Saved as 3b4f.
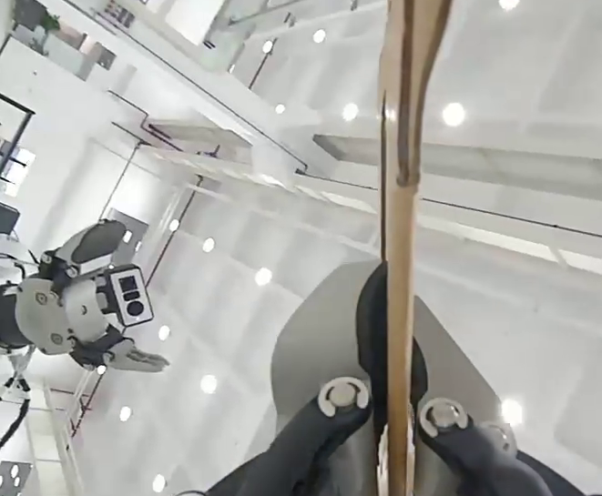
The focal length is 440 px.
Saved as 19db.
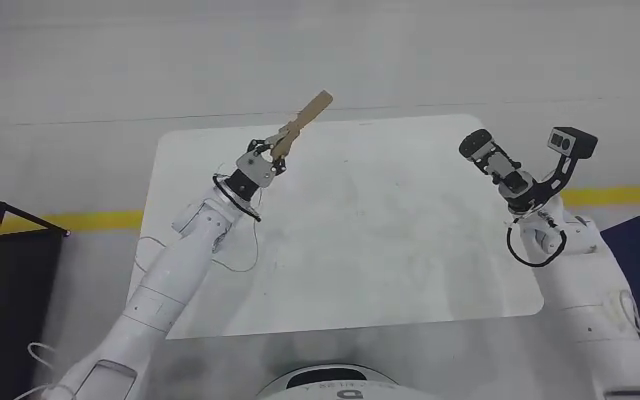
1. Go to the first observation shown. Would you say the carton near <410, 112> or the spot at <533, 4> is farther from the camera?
The spot at <533, 4>
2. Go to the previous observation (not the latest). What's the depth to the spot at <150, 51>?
5.89 m
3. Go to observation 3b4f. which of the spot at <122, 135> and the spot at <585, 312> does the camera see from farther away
The spot at <122, 135>
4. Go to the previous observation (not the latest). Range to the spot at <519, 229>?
4.21 m
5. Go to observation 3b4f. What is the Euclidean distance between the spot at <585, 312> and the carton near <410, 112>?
4.38 m
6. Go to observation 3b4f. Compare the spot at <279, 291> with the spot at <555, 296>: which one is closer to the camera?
The spot at <555, 296>
